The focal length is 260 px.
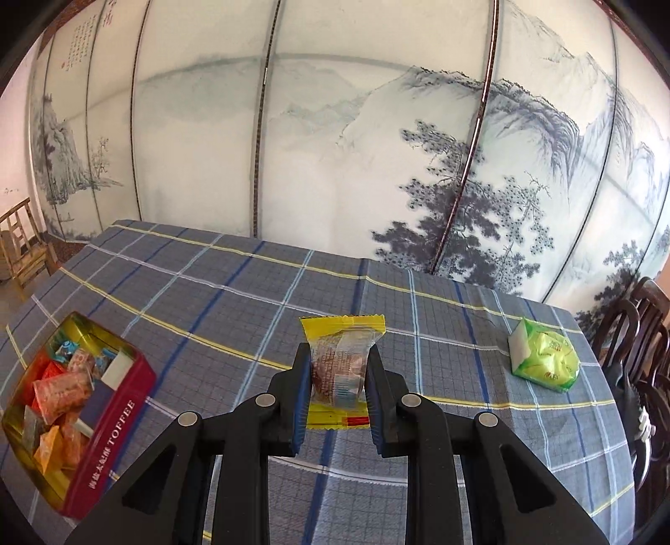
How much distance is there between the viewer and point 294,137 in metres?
0.53

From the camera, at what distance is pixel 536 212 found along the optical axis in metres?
0.53

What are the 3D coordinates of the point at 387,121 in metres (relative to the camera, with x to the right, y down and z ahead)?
(0.111, -0.353, 0.473)

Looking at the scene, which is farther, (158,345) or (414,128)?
(414,128)

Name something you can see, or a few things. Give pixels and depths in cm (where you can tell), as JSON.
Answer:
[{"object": "red tin", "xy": [90, 424]}, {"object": "bench", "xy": [251, 302], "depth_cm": 38.0}, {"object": "yellow-edged snack packet", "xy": [341, 371], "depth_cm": 10.4}, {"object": "green-and-white packet", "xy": [545, 356], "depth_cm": 29.0}]

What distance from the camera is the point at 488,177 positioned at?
49.4 centimetres

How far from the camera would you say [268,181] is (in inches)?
23.78

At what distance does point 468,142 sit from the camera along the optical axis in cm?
45.8

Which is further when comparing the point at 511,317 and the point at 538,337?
the point at 511,317

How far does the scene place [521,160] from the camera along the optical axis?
1.483 ft

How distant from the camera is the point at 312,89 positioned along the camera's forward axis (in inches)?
17.85

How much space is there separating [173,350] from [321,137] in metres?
0.52

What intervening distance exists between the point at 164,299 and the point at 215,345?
13.8cm

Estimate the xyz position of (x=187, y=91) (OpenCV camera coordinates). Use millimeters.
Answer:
(-403, -521, 461)

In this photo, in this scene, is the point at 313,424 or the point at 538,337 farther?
the point at 538,337

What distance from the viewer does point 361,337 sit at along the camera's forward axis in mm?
114

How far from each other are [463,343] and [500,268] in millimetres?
411

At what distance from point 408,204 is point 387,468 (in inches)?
21.22
